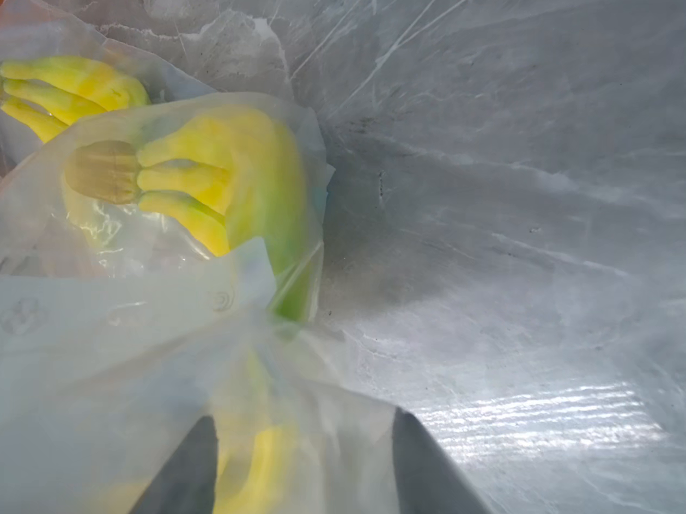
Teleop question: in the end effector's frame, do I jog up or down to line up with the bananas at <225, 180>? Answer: up
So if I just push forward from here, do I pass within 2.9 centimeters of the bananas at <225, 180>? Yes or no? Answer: no
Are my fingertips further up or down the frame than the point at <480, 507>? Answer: up
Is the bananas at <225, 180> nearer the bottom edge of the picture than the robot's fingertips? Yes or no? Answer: no
